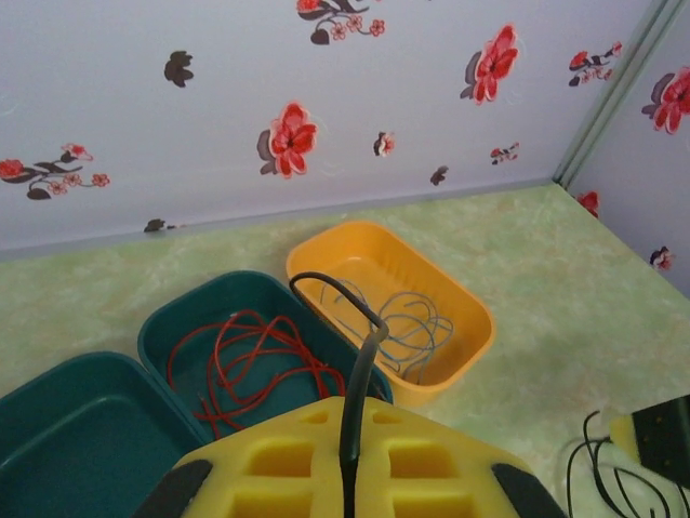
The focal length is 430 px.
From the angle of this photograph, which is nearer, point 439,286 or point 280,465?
point 280,465

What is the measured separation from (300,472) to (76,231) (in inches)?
25.02

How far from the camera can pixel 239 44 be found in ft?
1.640

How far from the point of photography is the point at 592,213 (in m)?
0.866

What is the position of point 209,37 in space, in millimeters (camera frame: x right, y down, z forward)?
(-156, -254, 483)

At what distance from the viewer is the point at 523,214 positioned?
761mm

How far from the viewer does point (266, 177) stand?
642mm

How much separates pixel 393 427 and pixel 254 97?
1.801 feet

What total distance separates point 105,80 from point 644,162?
853mm

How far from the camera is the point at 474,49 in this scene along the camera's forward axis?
2.032 feet

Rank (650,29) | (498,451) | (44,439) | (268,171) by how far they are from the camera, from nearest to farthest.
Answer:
(498,451)
(44,439)
(268,171)
(650,29)

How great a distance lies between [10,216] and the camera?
1.766ft

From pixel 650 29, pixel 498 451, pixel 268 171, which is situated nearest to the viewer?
pixel 498 451

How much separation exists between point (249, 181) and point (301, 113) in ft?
0.419

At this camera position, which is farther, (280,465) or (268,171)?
(268,171)

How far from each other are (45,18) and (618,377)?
2.505 feet

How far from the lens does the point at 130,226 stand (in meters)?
0.612

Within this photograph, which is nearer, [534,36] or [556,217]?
[534,36]

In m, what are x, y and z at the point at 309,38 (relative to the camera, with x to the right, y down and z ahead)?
(-0.044, -0.274, 0.525)

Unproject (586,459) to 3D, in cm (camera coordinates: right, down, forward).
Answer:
(26.2, 21.7, 45.6)

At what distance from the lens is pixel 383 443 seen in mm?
69

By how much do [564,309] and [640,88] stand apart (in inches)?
17.39

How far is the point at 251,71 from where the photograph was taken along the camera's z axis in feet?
1.731
